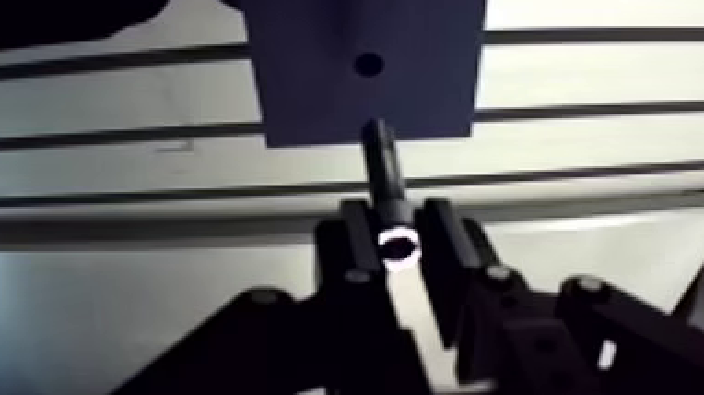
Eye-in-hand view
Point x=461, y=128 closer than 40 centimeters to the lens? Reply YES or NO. YES.
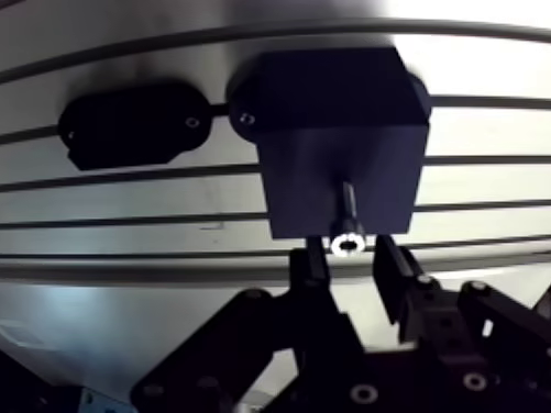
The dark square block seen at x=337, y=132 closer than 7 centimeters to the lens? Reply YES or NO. NO.
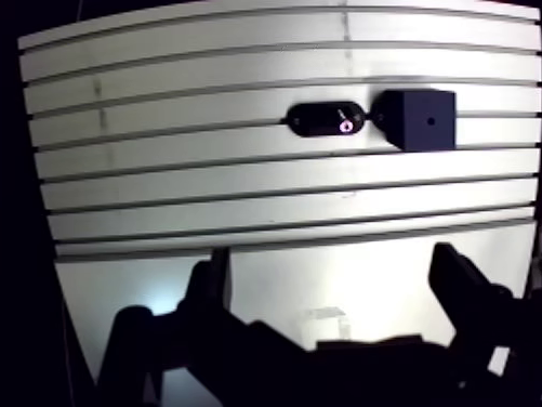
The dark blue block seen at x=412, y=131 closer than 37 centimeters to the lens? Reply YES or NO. NO.
